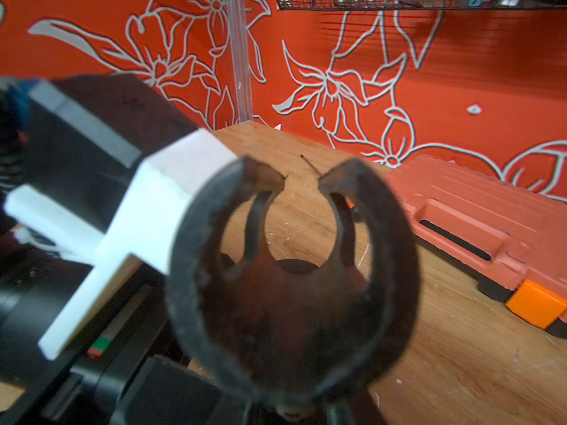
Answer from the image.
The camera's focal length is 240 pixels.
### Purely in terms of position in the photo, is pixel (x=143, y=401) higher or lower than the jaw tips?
lower

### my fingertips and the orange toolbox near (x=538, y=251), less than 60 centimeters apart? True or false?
true

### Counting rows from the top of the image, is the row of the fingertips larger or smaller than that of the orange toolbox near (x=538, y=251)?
larger

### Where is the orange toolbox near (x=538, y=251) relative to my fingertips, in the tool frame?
right 26.6 centimeters, down 7.1 centimeters and forward 15.4 centimeters

